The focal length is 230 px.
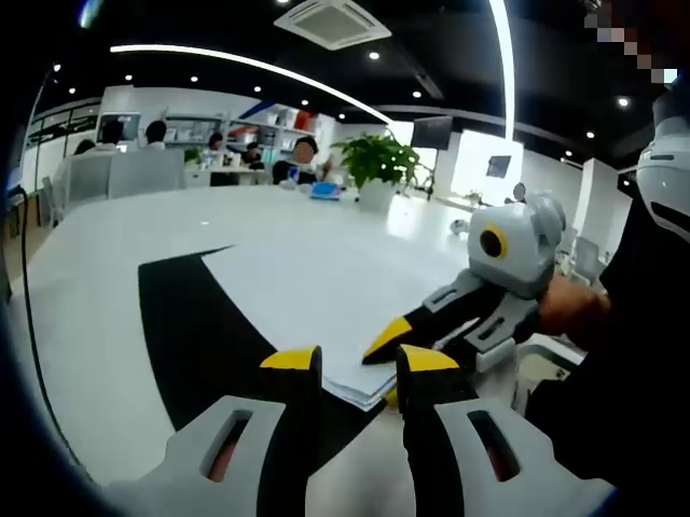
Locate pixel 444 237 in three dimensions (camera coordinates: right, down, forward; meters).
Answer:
(0.275, -0.047, 0.668)

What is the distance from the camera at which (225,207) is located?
58.0 centimetres

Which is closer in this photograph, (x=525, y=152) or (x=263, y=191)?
(x=263, y=191)

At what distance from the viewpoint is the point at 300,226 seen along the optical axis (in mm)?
505

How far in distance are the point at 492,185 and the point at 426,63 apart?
291.5 cm

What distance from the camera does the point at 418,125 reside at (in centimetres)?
216.3

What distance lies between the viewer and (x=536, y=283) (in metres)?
0.133

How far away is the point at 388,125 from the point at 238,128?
381.5cm

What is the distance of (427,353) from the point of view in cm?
9.5

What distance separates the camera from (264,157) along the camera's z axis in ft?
12.683

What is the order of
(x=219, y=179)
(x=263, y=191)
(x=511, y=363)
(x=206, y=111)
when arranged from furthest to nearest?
1. (x=206, y=111)
2. (x=219, y=179)
3. (x=263, y=191)
4. (x=511, y=363)

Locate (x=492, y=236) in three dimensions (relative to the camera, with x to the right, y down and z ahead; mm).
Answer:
(106, -13, 154)

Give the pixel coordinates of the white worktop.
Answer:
[98, 270]

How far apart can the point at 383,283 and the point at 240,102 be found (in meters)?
5.857

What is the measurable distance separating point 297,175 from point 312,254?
955 millimetres

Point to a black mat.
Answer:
[199, 324]

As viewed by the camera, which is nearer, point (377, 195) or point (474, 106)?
point (377, 195)

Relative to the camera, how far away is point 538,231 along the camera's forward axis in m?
0.130

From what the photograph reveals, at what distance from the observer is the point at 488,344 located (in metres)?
0.126
